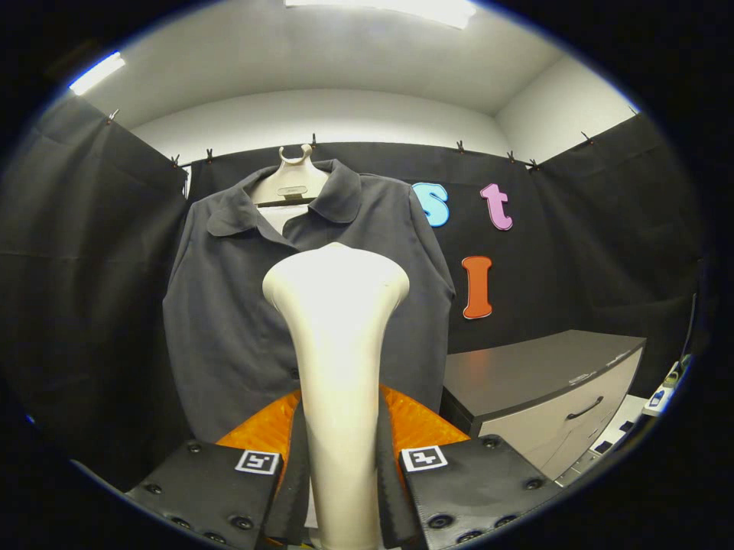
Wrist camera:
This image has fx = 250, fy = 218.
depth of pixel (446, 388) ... 34.9 cm
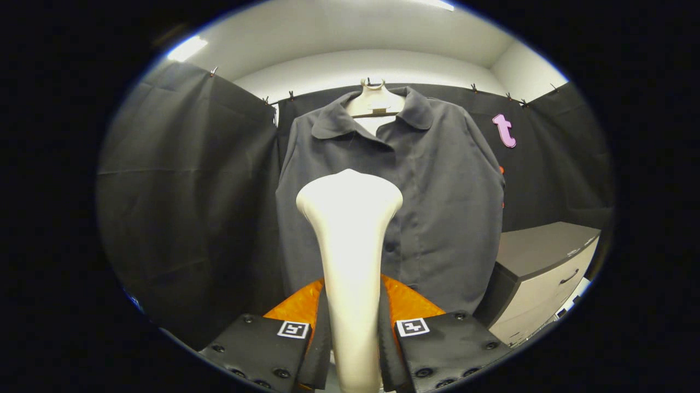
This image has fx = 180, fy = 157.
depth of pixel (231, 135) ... 67.8 cm
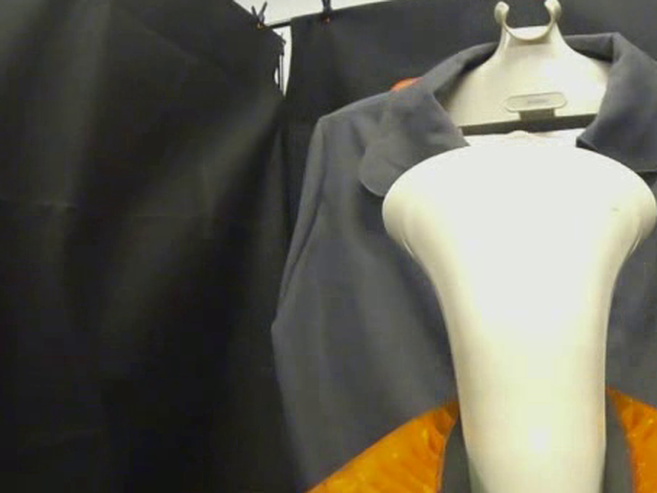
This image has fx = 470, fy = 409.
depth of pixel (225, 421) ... 90.0 cm
